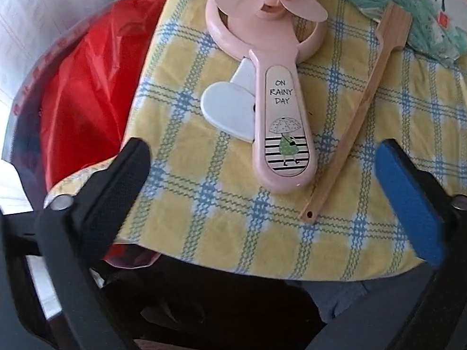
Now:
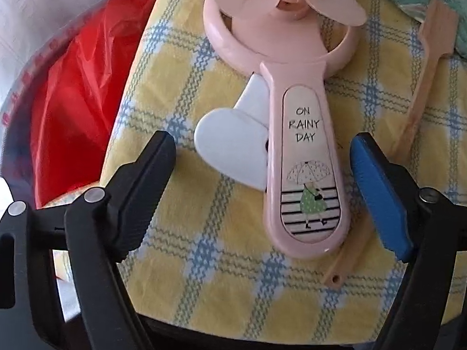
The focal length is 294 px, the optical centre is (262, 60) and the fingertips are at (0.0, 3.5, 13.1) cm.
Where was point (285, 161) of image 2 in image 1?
[268, 117]
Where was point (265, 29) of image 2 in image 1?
[252, 25]
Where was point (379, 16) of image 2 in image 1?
[343, 17]
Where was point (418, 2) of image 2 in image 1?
[377, 6]
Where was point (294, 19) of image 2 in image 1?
[274, 18]
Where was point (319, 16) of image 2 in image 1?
[294, 16]
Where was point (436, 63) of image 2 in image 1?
[389, 54]
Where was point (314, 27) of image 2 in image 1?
[289, 24]
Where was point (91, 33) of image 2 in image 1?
[99, 33]
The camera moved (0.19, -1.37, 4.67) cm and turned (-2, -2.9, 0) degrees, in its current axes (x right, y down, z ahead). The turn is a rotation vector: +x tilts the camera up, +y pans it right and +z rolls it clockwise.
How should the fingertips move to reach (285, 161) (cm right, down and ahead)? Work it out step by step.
Match in image 1: (268, 117)
Lens distortion: too large to triangulate
Depth ≈ 10.6 cm
Right of the camera ≈ 0.9 cm
Down from the camera ≈ 3.8 cm
Offset = (right, down, depth) - fingertips = (0.9, 3.8, 10.6) - (0.0, 3.5, 13.1) = (0.9, 0.3, -2.5) cm
Would closing now pinch that exact spot? yes
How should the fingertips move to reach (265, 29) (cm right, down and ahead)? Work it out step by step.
Match in image 1: (252, 25)
Lens distortion: too large to triangulate
Depth ≈ 13.8 cm
Right of the camera = (x - centre x) · depth / focal length = (265 - 262) · 13.8 / 294 = 0.1 cm
Down from the camera = (y - centre y) · depth / focal length = (29 - 60) · 13.8 / 294 = -1.5 cm
Offset = (right, down, depth) - fingertips = (0.1, -1.5, 13.8) - (0.0, 3.5, 13.1) = (0.1, -5.0, 0.7) cm
Would closing now pinch that exact spot? no
